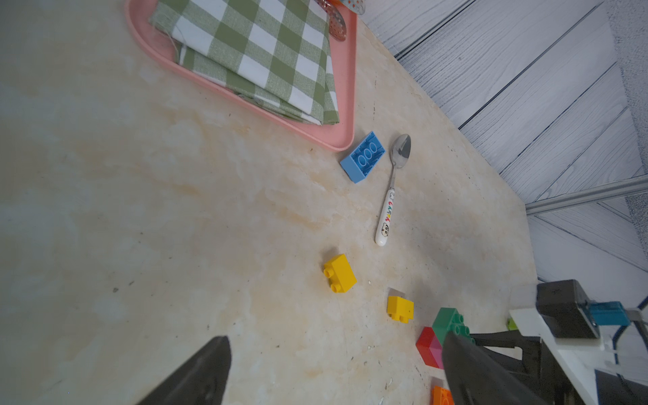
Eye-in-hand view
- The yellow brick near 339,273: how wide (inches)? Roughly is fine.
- around 1 inch
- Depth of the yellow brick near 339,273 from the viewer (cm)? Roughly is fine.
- around 23 centimeters
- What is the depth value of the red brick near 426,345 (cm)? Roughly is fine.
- around 28 centimeters
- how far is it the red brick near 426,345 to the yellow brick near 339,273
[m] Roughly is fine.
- around 0.16 meters
